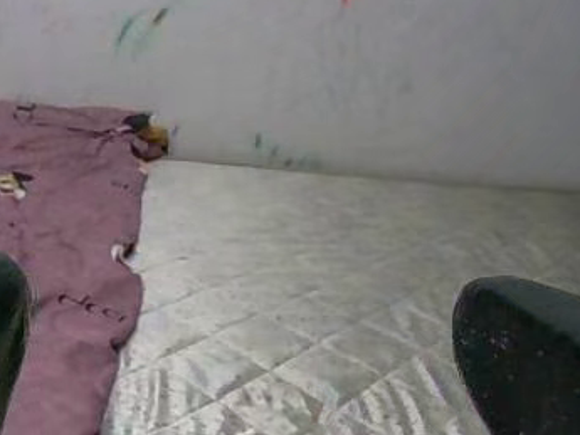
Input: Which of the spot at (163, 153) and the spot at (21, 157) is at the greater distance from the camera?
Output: spot at (163, 153)
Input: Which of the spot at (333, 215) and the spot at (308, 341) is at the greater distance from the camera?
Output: spot at (333, 215)
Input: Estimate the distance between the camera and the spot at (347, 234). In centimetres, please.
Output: 118.9
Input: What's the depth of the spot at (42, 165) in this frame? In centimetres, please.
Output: 119.1
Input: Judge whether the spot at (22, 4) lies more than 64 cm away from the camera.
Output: Yes.
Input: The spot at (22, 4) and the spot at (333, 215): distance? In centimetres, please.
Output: 72.8
